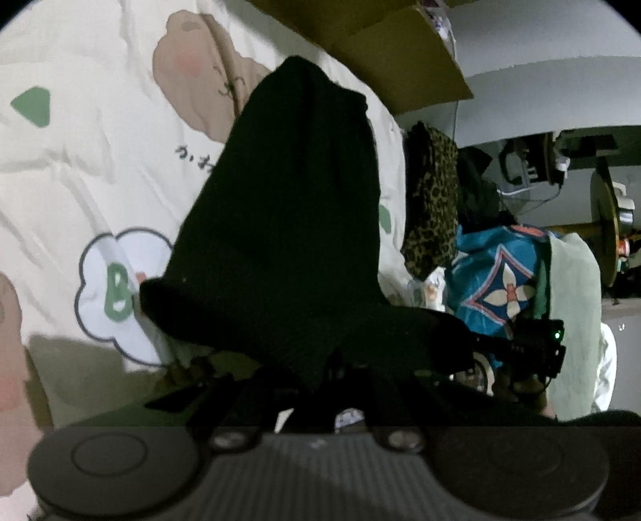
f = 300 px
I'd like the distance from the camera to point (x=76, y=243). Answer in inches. 6.7 in
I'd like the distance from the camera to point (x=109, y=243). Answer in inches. 7.5 in
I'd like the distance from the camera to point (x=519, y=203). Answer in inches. 34.6 in
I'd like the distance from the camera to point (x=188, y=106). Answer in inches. 9.5 in
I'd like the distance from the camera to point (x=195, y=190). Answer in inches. 9.9 in
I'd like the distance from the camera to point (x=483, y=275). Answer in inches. 23.1 in
